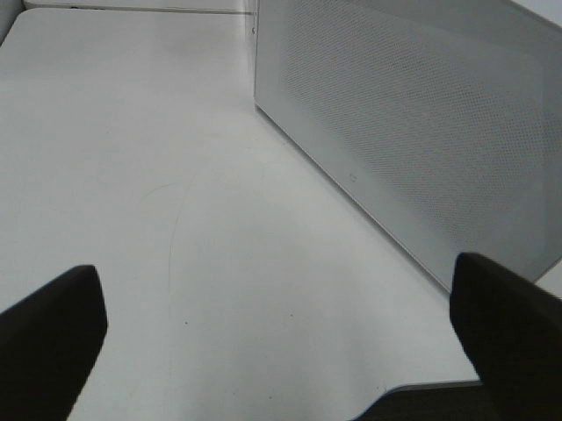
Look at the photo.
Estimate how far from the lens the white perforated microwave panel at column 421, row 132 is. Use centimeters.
33.7

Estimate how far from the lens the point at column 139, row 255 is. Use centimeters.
40.0

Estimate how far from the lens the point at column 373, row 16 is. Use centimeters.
32.9

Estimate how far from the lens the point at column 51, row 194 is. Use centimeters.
43.9

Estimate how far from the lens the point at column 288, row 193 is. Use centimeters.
46.1

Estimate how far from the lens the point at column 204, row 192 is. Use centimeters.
45.4

